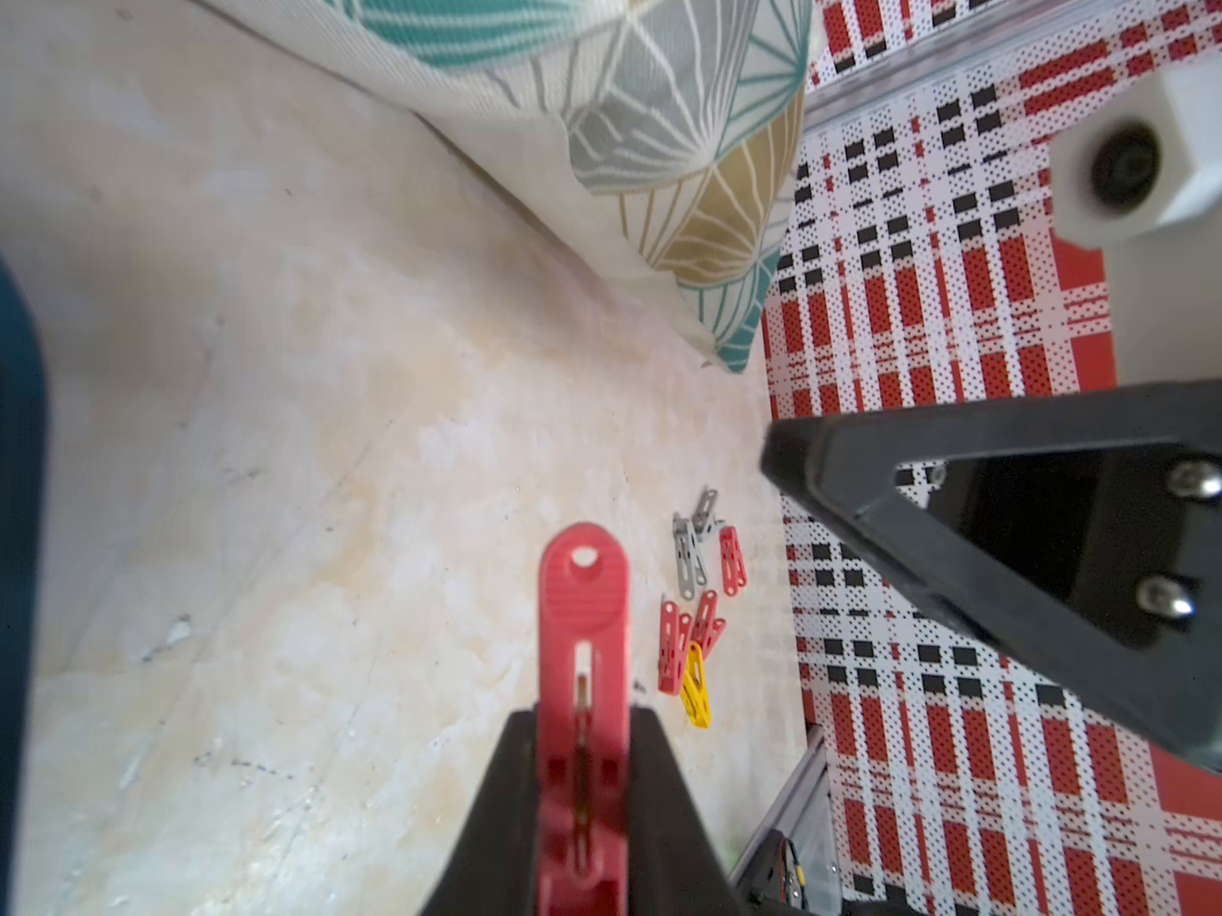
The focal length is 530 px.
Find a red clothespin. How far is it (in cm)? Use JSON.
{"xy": [582, 568], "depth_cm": 7.1}
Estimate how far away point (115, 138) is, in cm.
15.4
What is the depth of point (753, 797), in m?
0.48
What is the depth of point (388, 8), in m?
0.13
